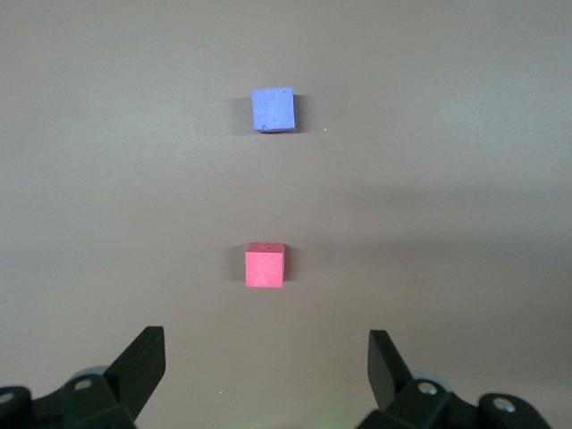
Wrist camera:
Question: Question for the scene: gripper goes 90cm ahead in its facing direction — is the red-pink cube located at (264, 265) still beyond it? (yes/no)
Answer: No

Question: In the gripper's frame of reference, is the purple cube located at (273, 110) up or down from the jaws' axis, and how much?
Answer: Up: 19cm

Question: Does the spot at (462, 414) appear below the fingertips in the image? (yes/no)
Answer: Yes

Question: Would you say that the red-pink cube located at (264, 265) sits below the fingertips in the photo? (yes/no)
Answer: No

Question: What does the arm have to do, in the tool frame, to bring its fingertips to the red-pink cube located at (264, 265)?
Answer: Left: 3cm, down: 5cm, forward: 39cm

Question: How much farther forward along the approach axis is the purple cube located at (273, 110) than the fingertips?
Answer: About 37cm

